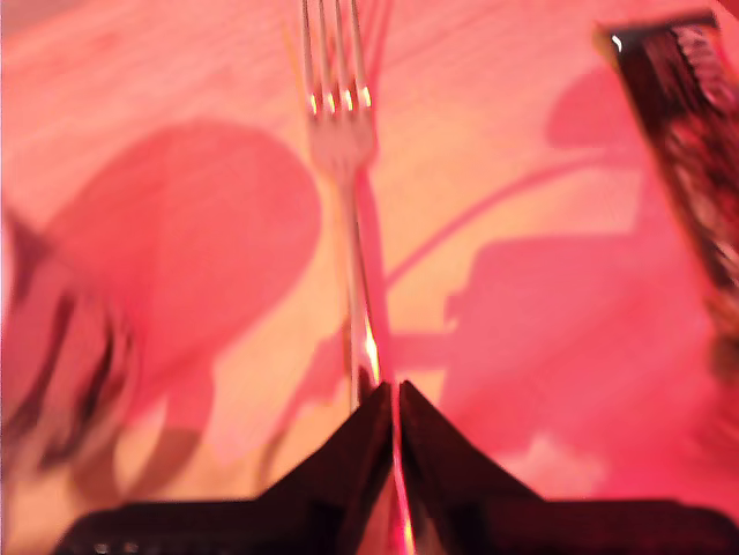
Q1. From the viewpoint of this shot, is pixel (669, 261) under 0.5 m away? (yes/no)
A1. Yes.

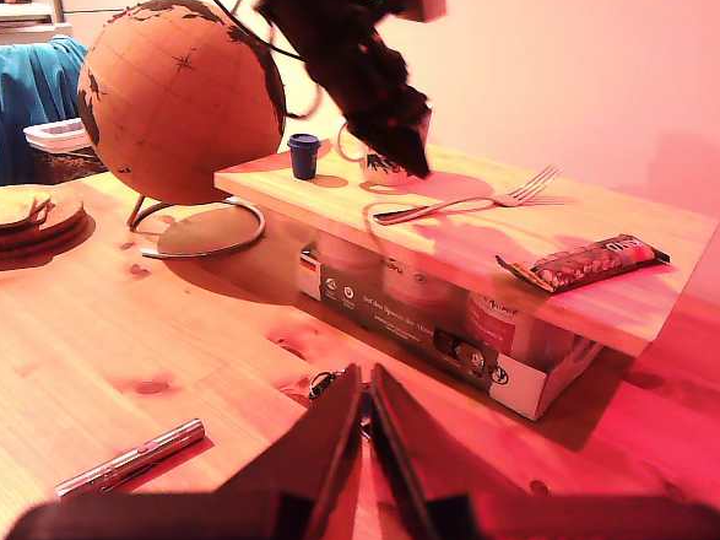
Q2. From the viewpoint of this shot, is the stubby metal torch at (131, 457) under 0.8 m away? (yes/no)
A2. Yes.

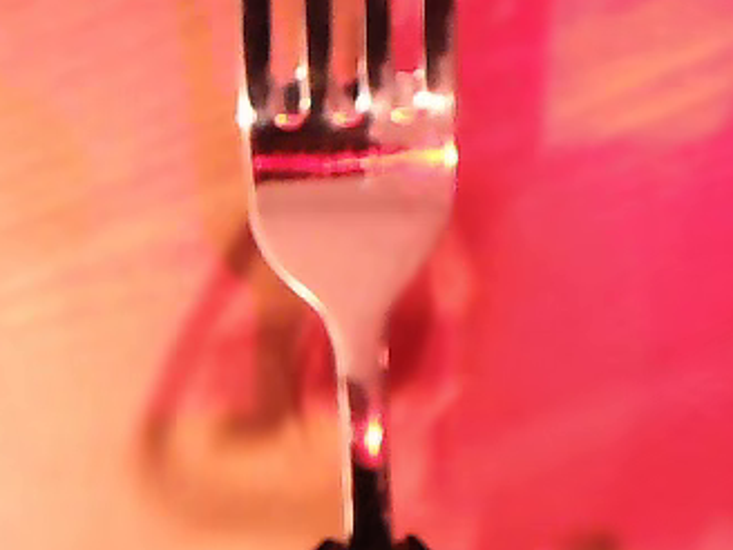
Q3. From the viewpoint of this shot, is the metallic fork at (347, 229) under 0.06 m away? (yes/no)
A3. No.

